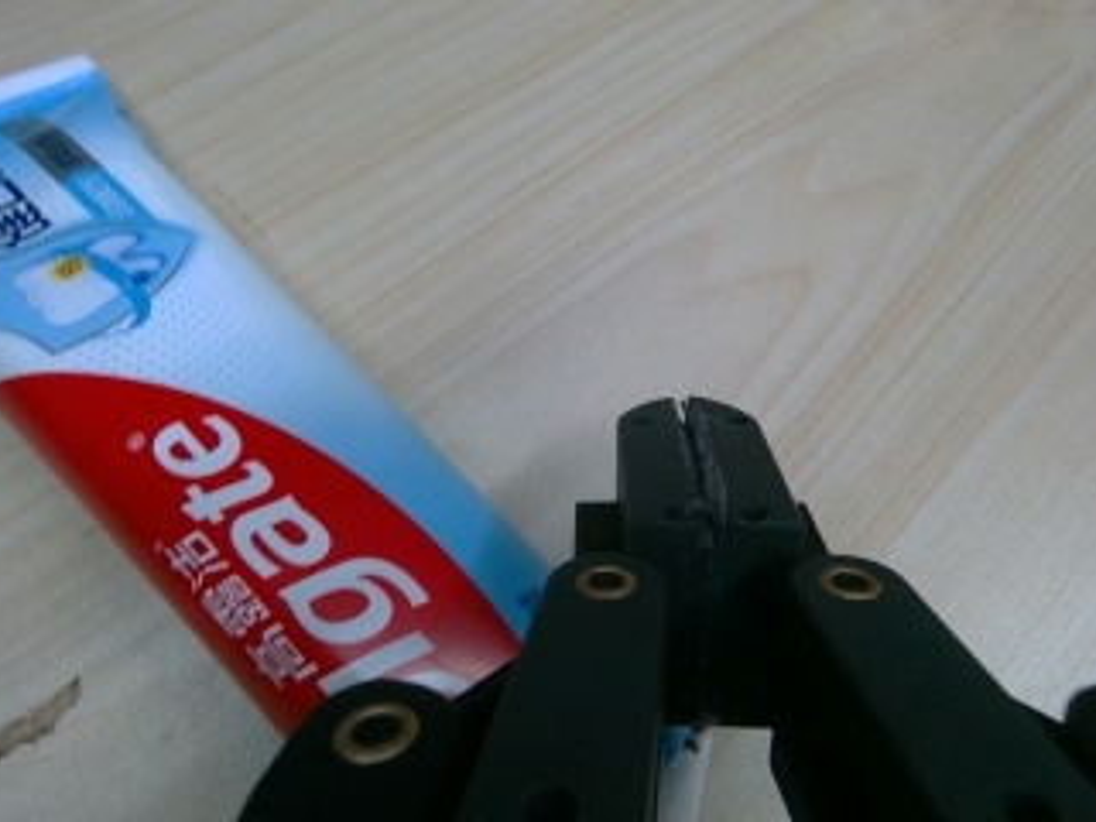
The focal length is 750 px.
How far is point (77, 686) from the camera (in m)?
0.11
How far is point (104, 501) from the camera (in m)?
0.10
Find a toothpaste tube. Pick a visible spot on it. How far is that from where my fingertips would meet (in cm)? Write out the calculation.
Where the fingertips would meet: pixel (680, 460), depth ≈ 11.4 cm
Toothpaste tube: pixel (316, 539), depth ≈ 10.4 cm
Forward = object depth − fingertip depth = 10.4 − 11.4 = -1.0 cm
Right of the fingertips ≈ -5.2 cm
Down from the fingertips ≈ 1.1 cm
Straight-line distance = √(forward² + right² + down²) = √((-1.0)² + (-5.2)² + 1.1²) = 5.4 cm
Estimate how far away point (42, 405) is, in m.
0.11
